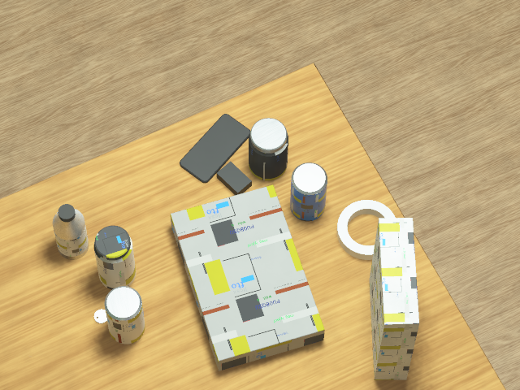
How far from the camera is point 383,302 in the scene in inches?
122.99

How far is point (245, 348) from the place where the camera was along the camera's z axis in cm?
331.5

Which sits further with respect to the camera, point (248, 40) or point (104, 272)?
point (248, 40)

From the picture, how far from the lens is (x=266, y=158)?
11.240ft

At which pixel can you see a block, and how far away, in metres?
(234,179), 3.495 metres

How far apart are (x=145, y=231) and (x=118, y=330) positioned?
0.24m

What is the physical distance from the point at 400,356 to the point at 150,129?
1329mm

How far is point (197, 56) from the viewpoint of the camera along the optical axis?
447.8 centimetres

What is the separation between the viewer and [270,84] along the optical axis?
3.61 m

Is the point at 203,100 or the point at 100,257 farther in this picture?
the point at 203,100

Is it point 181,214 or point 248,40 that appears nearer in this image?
point 181,214

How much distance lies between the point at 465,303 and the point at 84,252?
3.638 feet

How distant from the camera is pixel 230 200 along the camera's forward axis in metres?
3.44

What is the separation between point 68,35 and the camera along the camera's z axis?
450.0 cm

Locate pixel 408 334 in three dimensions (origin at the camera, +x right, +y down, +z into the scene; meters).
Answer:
(0.250, 0.235, 3.146)

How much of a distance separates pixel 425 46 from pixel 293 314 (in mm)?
1329

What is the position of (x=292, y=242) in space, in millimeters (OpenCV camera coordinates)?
(59, 87, 3405)

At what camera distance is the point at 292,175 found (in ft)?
11.12

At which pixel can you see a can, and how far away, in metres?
(308,192), 3.373 metres
